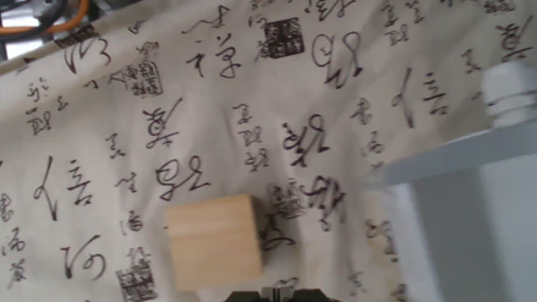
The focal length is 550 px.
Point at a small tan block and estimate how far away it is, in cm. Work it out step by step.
Pixel: (213, 234)
Edges: (172, 250), (256, 236)
Size in the image = sqrt((256 - 172)^2 + (250 - 236)^2) = 85 px
Physical size: about 6.0 cm
Distance from the camera = focal length * physical size / size in the image = 550 * 6.0 / 85 = 38.8 cm
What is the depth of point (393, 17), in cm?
46.5
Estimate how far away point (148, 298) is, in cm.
42.9
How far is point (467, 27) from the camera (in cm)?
46.4
